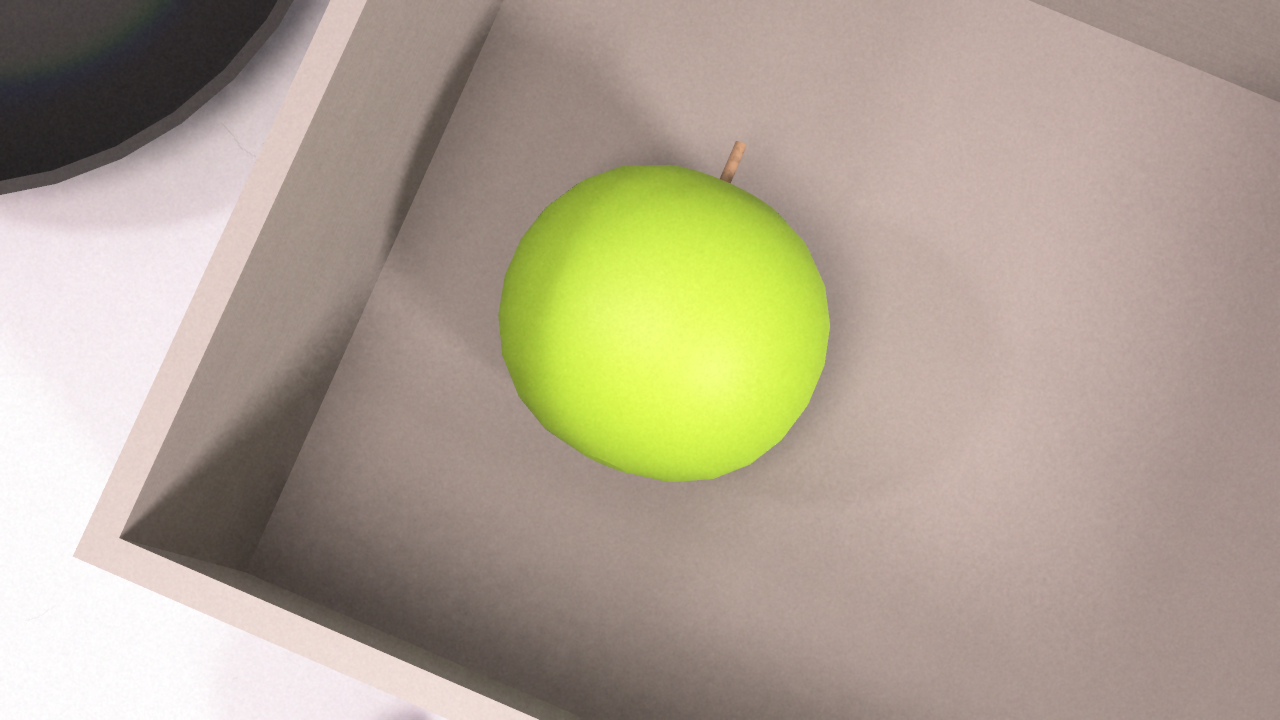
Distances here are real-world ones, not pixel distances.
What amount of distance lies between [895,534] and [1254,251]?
0.104 metres

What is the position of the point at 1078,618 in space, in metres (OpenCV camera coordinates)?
(0.096, 0.057, 0.467)

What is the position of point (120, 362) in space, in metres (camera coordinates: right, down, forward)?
(-0.116, 0.001, 0.477)

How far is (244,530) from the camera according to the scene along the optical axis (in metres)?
0.448

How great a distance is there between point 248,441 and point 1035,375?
0.574ft

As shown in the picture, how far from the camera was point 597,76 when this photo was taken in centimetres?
48.4

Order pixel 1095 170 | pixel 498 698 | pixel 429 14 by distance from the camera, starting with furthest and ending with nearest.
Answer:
1. pixel 1095 170
2. pixel 429 14
3. pixel 498 698

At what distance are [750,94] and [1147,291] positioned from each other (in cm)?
9.9

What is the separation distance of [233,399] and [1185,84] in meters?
0.230

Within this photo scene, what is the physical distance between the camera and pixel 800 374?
16.69 inches

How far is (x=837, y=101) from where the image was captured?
1.586ft

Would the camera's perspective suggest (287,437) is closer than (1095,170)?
Yes

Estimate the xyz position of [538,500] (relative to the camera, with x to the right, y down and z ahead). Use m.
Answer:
(-0.022, 0.031, 0.470)

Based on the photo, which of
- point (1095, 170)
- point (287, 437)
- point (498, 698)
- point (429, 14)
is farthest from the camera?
point (1095, 170)

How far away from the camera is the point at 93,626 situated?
0.468 meters

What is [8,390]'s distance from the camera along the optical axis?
0.476 metres

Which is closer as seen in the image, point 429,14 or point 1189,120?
point 429,14

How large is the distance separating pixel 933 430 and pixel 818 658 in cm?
5.6

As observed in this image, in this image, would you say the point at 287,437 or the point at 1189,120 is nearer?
the point at 287,437

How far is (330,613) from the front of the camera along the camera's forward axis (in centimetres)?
43.4

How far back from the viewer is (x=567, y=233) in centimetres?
41.9

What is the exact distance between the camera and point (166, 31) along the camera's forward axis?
47.9cm

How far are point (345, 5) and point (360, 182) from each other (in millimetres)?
60
